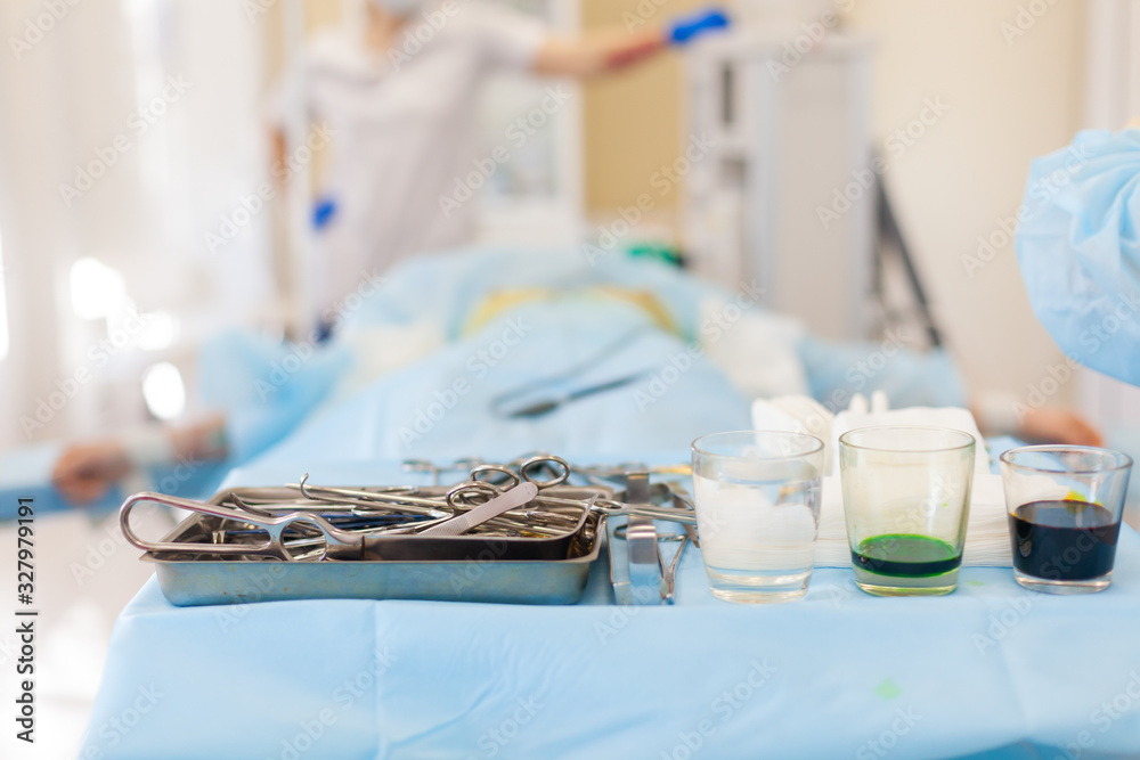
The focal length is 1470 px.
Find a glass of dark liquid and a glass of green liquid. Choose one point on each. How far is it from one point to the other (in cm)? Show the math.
Glass of dark liquid: at (1065, 515), depth ≈ 81.3 cm
Glass of green liquid: at (906, 507), depth ≈ 82.4 cm
Offset in the image plane ≈ 8.5 cm
Depth offset = 82.4 - 81.3 = 1.1 cm
Distance = sqrt(offset in the image plane^2 + depth offset^2) = sqrt(8.5^2 + 1.1^2) = 8.6 cm
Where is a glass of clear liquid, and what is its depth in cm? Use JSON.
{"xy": [758, 513], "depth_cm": 81.2}
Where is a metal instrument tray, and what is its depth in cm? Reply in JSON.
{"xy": [385, 577], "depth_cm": 82.2}
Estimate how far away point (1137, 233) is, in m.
0.891
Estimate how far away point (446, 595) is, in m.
0.824
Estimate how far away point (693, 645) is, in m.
0.792
